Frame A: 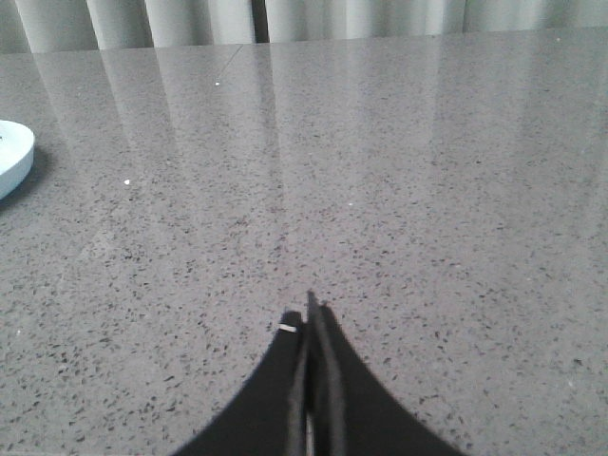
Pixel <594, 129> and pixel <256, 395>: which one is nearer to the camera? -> Pixel <256, 395>.
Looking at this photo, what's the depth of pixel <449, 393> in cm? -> 17.0 cm.
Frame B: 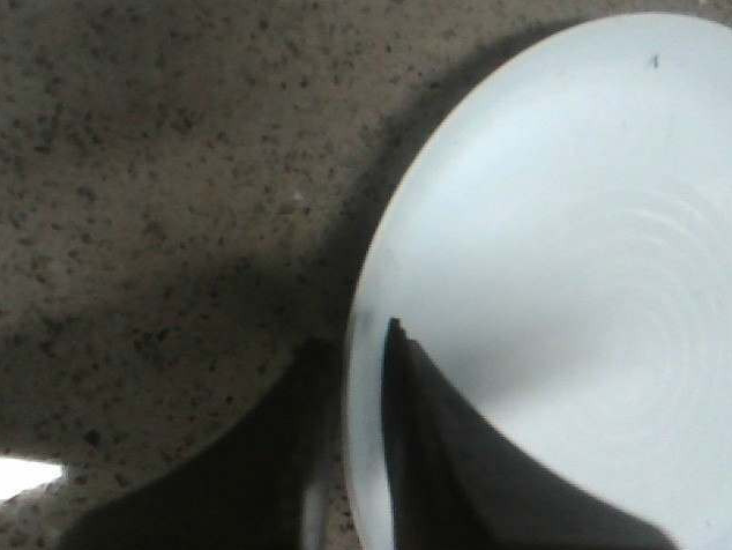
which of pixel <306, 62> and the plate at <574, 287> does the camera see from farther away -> The plate at <574, 287>.
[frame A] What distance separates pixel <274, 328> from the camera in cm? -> 20.3 cm.
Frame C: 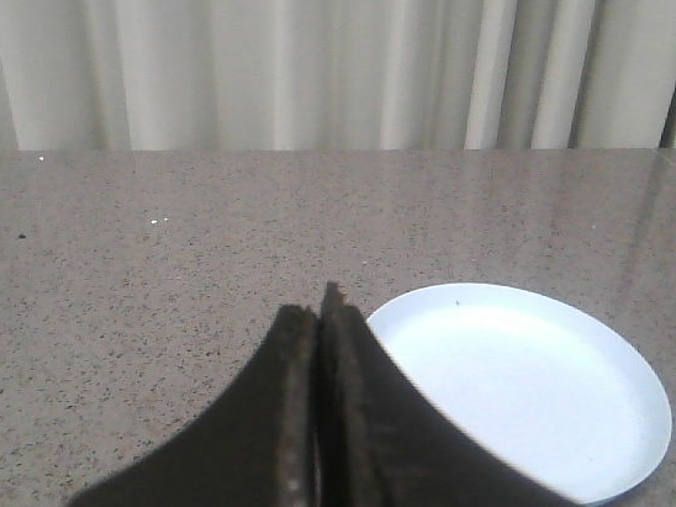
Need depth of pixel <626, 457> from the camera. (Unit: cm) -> 34.6 cm.
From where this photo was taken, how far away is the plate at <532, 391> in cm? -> 39.1 cm.
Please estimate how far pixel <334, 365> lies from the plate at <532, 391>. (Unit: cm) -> 32.4 cm.
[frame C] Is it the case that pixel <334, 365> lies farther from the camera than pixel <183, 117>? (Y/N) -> N.
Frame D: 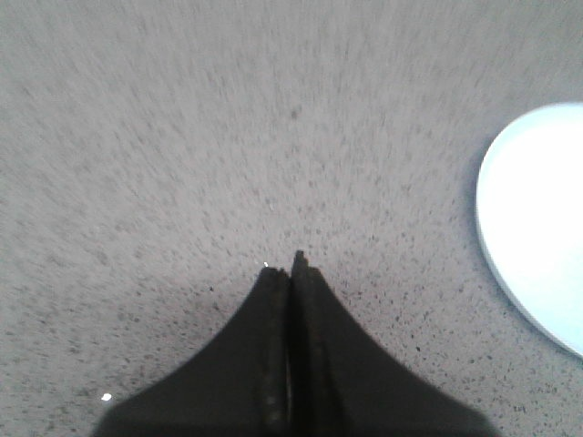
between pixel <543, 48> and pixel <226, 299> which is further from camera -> Pixel <543, 48>.
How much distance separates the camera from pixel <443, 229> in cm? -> 28.9 cm.
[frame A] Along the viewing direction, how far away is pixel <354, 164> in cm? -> 33.3 cm.
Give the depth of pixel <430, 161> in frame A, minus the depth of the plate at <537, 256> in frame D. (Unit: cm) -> 4.6 cm.
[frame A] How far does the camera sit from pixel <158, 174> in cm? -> 33.8 cm.
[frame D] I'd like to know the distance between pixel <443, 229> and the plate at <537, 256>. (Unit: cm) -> 6.0 cm.
